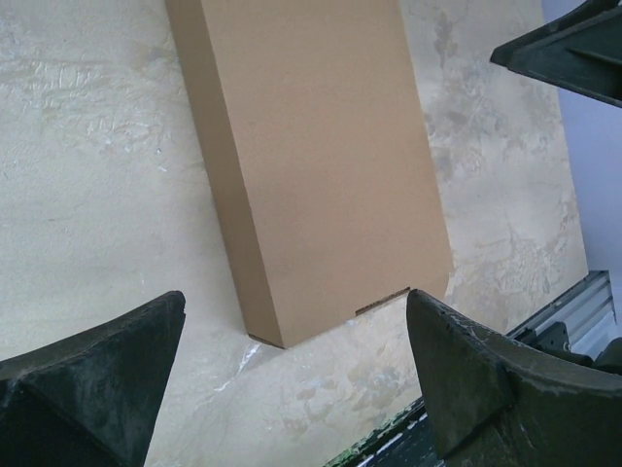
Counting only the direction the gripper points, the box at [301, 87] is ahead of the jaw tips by 6.6 inches.
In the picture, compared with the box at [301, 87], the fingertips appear lower.
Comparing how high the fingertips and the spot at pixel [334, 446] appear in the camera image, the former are higher.
